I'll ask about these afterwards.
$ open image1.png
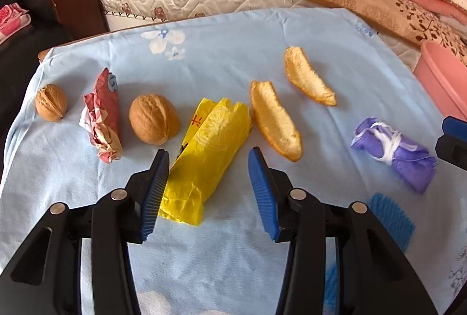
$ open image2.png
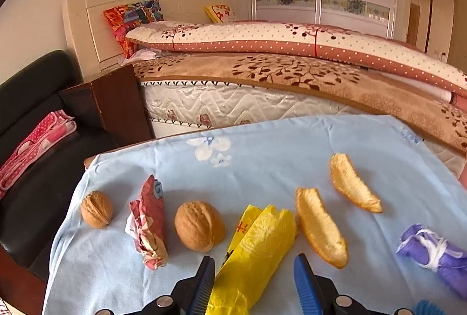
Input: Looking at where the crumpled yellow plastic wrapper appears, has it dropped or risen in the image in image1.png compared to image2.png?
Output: risen
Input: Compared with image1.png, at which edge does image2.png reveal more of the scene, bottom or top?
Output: top
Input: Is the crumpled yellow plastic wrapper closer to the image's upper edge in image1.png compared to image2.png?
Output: yes
